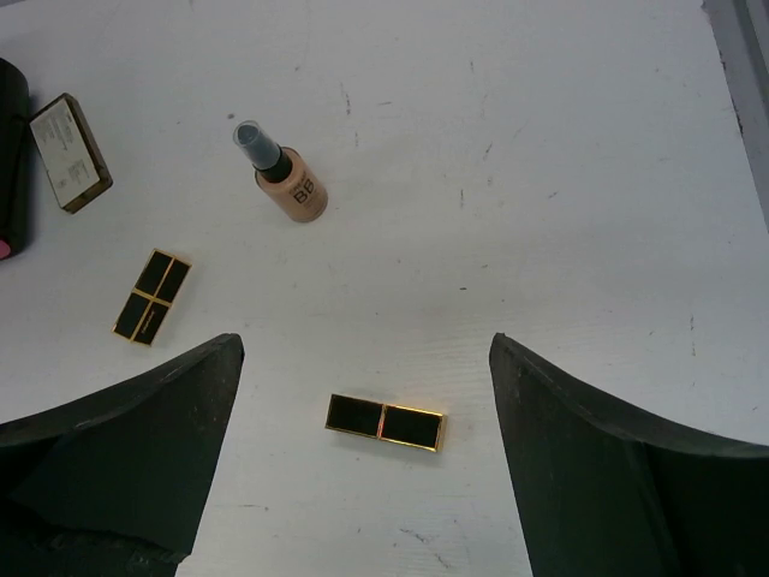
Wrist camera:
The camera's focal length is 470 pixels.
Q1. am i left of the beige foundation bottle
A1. No

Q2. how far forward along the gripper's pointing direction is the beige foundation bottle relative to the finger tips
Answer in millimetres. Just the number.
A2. 185

